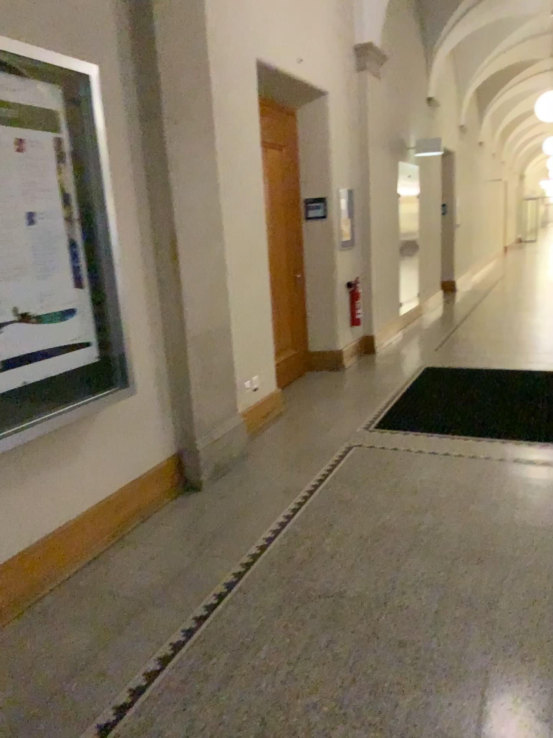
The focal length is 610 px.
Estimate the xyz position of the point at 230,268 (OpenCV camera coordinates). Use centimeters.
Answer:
(-31, -63, 415)

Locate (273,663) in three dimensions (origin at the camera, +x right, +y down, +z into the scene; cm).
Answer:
(-1, 104, 210)

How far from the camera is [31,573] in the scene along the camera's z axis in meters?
2.57

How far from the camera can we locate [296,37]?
493cm

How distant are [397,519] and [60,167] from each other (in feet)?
7.46

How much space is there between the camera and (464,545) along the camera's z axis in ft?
9.17

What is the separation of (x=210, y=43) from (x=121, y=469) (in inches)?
99.7

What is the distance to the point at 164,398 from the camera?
3.46 metres

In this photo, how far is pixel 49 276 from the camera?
254 centimetres

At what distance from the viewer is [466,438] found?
165 inches

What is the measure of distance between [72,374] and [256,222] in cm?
213

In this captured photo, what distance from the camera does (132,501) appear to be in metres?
3.19

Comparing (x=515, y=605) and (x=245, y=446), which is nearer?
(x=515, y=605)

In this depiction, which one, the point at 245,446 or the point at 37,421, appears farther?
the point at 245,446

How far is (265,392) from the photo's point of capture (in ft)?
15.2

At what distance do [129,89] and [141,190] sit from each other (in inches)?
19.4

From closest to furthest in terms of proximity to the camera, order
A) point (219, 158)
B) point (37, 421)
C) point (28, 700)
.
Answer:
point (28, 700) < point (37, 421) < point (219, 158)

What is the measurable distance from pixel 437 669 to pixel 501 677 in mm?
201

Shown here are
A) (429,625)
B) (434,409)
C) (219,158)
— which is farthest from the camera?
(434,409)

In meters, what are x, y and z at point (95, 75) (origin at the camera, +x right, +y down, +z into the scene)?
(-0.78, -1.23, 2.62)

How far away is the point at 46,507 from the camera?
2660mm

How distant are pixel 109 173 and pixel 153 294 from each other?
2.46ft

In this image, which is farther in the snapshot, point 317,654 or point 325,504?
point 325,504
